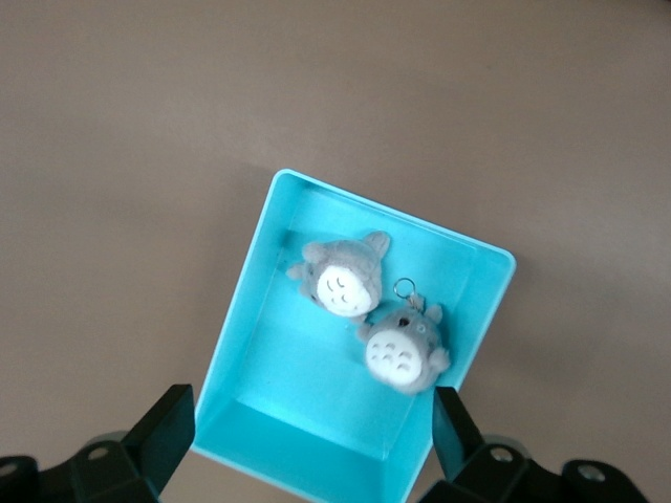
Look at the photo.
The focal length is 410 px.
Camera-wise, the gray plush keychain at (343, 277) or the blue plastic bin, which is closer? The gray plush keychain.
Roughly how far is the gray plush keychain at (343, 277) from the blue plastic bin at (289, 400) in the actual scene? ~212 millimetres.
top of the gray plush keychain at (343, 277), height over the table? ~78 millimetres.
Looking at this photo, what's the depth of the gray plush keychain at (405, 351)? ~412 millimetres.
